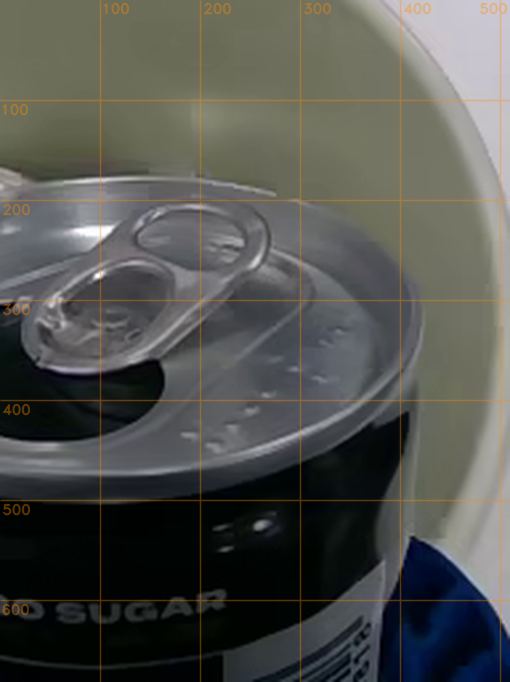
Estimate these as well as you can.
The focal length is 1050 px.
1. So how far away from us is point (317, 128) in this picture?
about 27.6 cm
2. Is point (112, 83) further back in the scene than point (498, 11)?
no
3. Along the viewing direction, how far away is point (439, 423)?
about 23.1 cm
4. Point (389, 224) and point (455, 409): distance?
about 5.7 cm
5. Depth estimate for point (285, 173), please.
about 29.6 cm
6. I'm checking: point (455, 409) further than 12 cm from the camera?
yes
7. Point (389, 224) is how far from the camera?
about 26.4 cm
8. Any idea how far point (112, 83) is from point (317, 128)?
about 6.9 cm
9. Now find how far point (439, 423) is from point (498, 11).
about 35.3 cm
